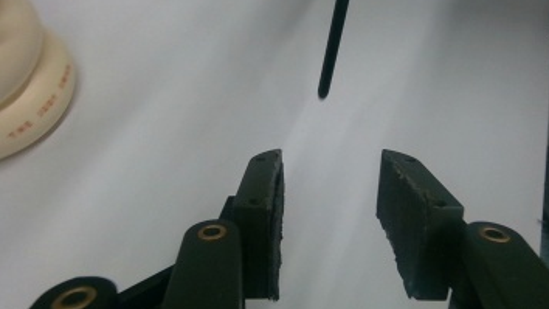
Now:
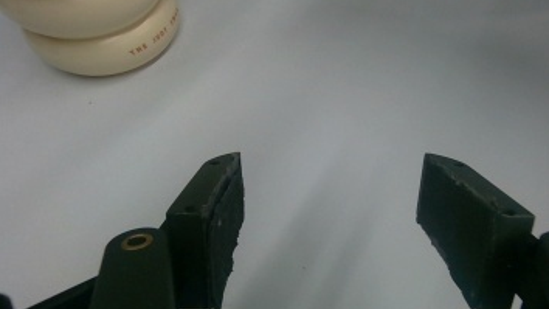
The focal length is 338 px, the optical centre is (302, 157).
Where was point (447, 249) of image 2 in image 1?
on the gripper
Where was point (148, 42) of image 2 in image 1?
[32, 118]
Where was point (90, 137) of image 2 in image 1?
out of view
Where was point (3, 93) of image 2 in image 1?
out of view
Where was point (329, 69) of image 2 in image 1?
[260, 111]
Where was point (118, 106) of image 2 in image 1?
[10, 199]
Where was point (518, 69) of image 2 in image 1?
[470, 79]
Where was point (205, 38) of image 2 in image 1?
[112, 92]
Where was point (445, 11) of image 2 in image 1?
[386, 20]
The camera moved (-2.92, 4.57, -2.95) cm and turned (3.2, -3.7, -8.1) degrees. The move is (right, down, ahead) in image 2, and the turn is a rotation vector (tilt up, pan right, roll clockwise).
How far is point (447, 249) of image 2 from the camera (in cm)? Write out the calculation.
In image 1: it moves with the camera, so can't triangulate
Depth ≈ 8.6 cm
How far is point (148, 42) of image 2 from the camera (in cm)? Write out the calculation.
In image 1: (32, 118)
Lens distortion: small
Corrected for the turn = (32, 118) rotated by (-3.2, 3.7, 8.1) degrees = (74, 104)
Disparity in x = 74 - 148 = -74 px
Pixels from centre = 74 - 302 = -228 px
Depth = (focal length × move right - pixels from centre × move ahead) / disparity = (338 × (-2.92) - (-228) × (-2.95)) / (-74) = (-986.96 - 672.6) / (-74) = -1659.56 / (-74) = 22.4 cm
